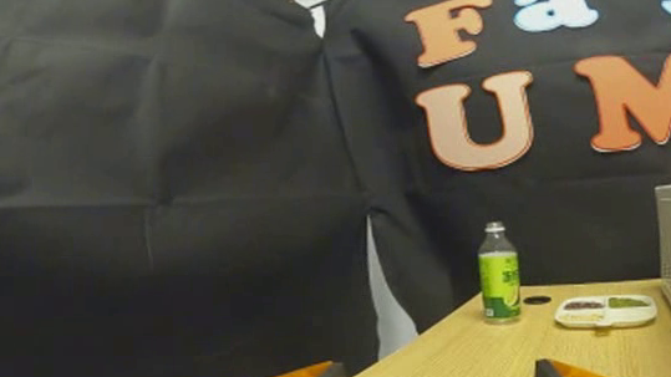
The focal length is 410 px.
3D distance between the surface at column 517, row 289 and the surface at column 539, row 153 = 20.2 in
the surface at column 513, row 100 depth (from camera) = 38.3 in
more distant of the surface at column 319, row 57 / the surface at column 211, row 188 = the surface at column 319, row 57
depth of the surface at column 301, row 100 = 47.9 in
dist the surface at column 437, row 111 to the surface at column 211, row 188 = 26.6 in
camera range to the surface at column 437, row 111 = 43.8 in
depth order the surface at column 539, row 153 vs the surface at column 517, row 289 - farther = the surface at column 539, row 153
